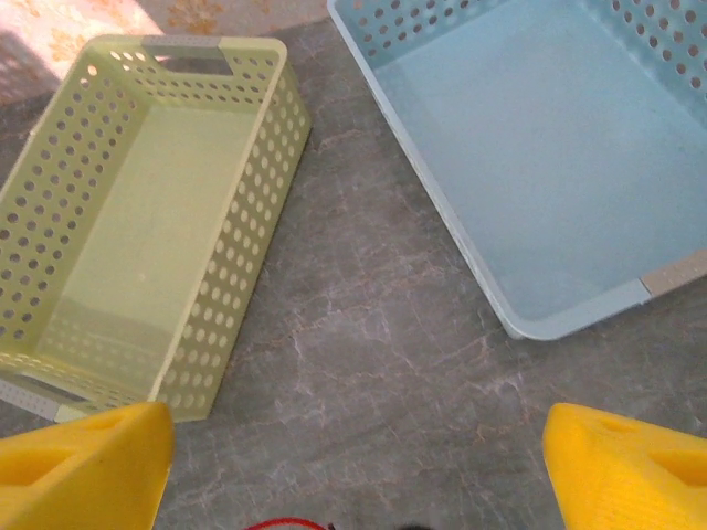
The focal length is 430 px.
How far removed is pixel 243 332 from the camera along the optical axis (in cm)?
34.2

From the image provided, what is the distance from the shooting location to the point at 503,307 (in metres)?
0.220

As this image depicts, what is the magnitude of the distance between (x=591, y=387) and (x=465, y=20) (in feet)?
1.031

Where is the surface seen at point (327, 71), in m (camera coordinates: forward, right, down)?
(0.410, -0.029, -0.181)

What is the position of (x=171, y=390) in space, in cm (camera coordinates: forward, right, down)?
(26.7, -11.6, 8.0)

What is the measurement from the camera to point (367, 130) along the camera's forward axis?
0.376 meters

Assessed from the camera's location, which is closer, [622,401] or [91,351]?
[622,401]

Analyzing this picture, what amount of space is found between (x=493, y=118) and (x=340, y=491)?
30.1 centimetres

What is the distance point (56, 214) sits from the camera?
397 millimetres

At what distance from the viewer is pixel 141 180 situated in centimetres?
41.7

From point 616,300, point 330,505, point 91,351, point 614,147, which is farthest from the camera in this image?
point 91,351

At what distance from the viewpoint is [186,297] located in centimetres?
36.2

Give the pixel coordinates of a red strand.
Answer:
(288, 522)

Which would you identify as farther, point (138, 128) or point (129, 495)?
point (138, 128)

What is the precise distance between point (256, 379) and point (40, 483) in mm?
275

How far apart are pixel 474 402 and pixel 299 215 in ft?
0.652

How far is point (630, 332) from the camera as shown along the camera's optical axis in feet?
0.904

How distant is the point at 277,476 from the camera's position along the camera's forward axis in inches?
11.82
